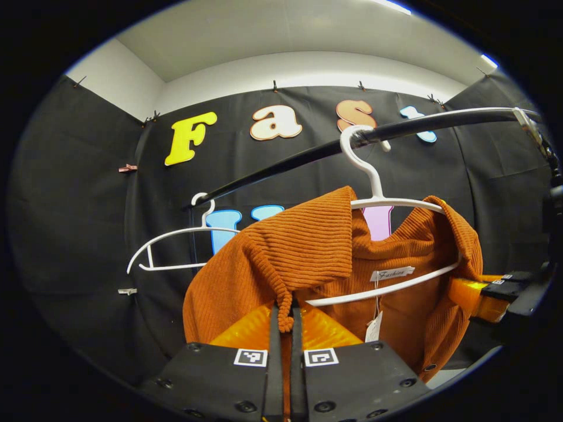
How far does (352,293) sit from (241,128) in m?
0.88

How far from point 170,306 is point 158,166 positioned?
807 mm

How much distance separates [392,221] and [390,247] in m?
0.58

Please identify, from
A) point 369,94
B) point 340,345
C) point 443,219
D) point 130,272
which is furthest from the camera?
point 369,94

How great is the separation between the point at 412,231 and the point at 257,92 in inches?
42.15

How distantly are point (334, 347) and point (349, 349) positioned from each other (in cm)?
1.1

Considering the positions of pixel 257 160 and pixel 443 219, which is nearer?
pixel 443 219

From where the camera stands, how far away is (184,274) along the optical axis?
2.358ft

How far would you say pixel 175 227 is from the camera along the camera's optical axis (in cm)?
74.7

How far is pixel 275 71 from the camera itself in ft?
3.25

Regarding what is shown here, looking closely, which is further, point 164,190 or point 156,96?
point 156,96

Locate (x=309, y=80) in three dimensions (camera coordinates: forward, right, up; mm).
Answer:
(938, 177, 980)

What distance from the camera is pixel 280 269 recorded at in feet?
0.39

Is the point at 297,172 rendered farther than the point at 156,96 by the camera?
No

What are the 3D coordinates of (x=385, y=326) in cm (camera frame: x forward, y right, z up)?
(16.9, 13.2, -16.7)

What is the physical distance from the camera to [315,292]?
15.1cm

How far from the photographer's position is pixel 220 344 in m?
0.07

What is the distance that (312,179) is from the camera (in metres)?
0.73

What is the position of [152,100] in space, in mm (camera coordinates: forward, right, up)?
(1211, -1287, 1255)

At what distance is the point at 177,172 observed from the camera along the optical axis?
0.79 m

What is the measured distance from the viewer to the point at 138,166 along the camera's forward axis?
2.608 feet

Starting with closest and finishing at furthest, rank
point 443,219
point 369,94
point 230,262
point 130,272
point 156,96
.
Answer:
point 230,262
point 443,219
point 130,272
point 369,94
point 156,96

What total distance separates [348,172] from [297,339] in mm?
735
